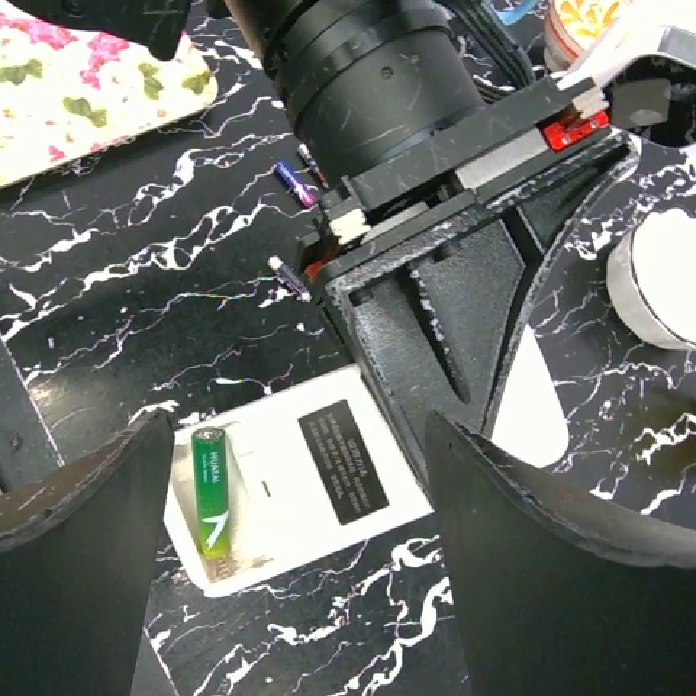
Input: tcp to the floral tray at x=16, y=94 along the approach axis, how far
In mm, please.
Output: Looking down the gripper's axis, the fingertips are behind the floral tray at x=16, y=94 by 347 mm.
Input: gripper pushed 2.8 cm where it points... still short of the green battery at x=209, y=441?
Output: no
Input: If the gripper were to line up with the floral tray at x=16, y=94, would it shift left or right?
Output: For alignment with the floral tray at x=16, y=94, the direction of travel is left.
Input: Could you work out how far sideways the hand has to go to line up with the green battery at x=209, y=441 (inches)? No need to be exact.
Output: The lateral move that lines the hand up with the green battery at x=209, y=441 is 1 in left.
